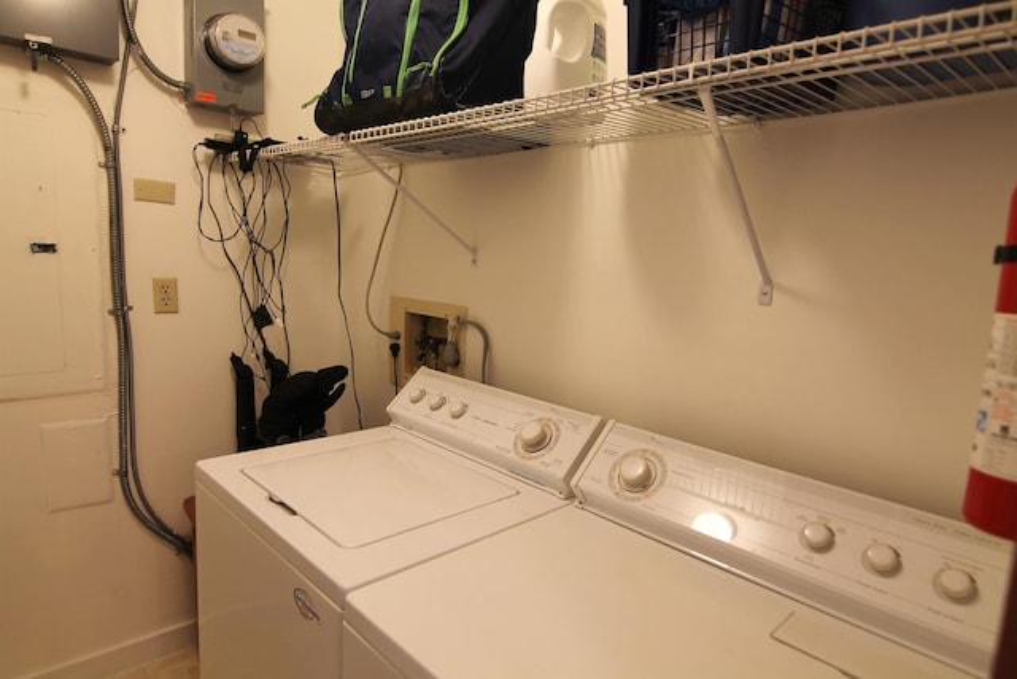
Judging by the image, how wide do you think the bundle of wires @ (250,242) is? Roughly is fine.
I'd estimate 225 mm.

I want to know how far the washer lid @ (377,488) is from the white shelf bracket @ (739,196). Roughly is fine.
My estimate is 752 mm.

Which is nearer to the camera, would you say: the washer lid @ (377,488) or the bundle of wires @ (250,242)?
Closer: the washer lid

